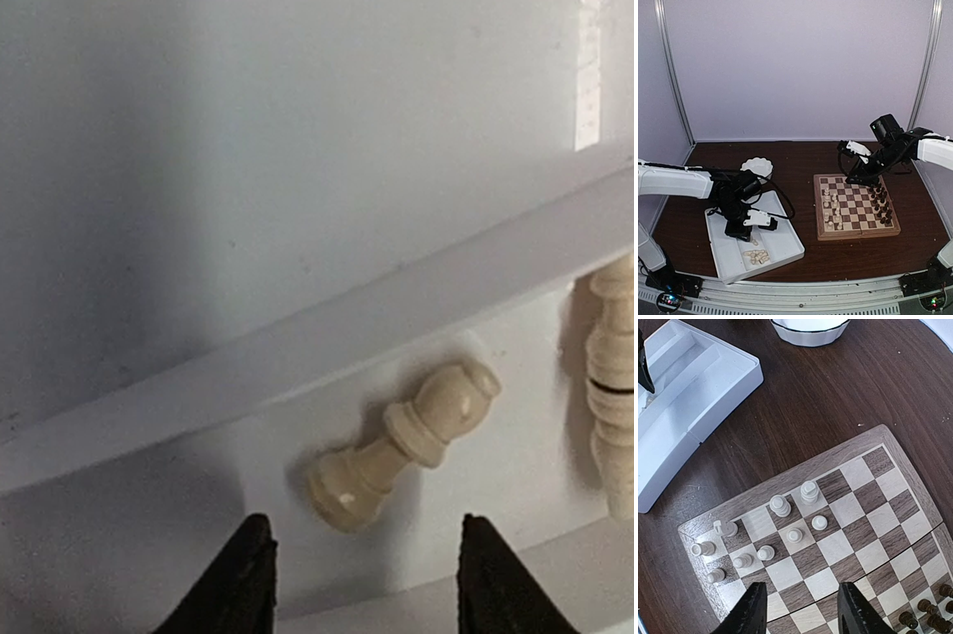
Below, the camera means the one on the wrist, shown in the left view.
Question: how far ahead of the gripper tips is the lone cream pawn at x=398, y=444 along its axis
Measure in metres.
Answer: 0.013 metres

